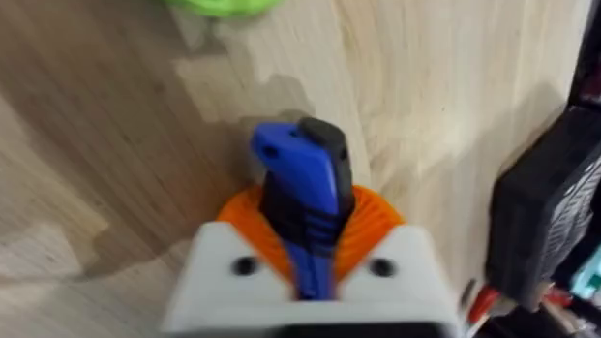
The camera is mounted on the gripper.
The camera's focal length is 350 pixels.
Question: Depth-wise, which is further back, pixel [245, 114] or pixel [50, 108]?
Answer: pixel [245, 114]

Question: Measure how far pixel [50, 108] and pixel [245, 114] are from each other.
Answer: about 0.076 meters

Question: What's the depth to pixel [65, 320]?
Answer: about 0.160 meters

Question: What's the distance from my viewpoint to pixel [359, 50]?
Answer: about 0.193 meters

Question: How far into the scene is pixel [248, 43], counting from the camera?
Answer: about 0.153 meters

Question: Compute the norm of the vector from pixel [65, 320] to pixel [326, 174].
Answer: about 0.133 meters

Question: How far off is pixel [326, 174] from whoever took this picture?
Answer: about 0.151 meters

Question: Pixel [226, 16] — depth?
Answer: about 0.143 meters

